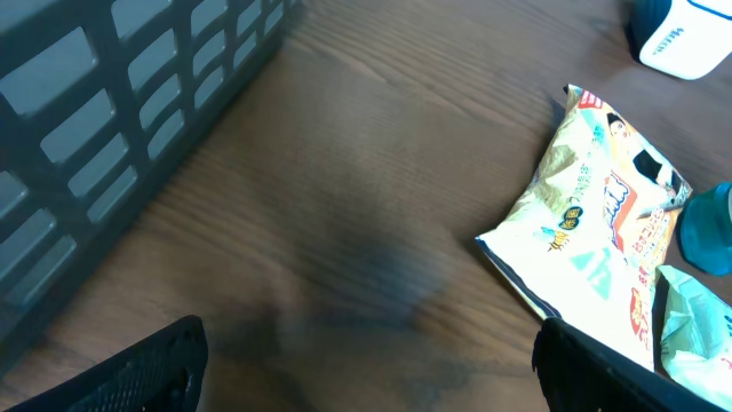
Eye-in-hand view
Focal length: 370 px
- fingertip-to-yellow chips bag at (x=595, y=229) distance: 0.17 m.
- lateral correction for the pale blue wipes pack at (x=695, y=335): Right.
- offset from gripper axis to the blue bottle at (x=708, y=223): 0.25 m to the right; 0.06 m down.
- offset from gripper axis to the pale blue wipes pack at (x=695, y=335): 0.19 m to the right; 0.09 m down.
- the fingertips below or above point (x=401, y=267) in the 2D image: Below.
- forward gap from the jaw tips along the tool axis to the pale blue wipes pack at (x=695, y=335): 0.09 m.
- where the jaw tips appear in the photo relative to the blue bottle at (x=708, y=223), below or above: Below.
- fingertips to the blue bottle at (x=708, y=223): 0.31 m.
